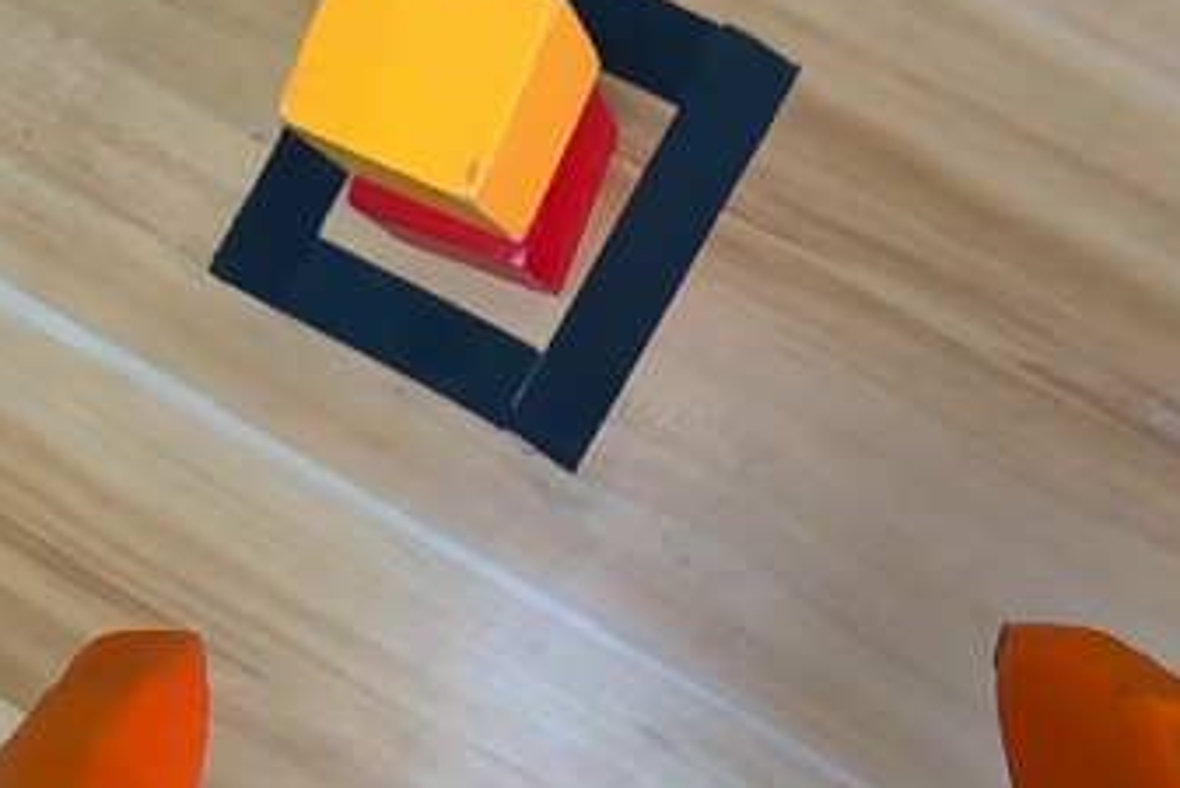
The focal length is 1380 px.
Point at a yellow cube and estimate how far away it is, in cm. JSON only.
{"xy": [442, 71], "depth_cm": 23.5}
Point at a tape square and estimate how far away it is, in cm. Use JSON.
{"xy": [635, 257], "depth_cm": 31.0}
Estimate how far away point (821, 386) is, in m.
0.303
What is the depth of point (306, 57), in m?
0.240
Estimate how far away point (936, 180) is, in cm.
29.7
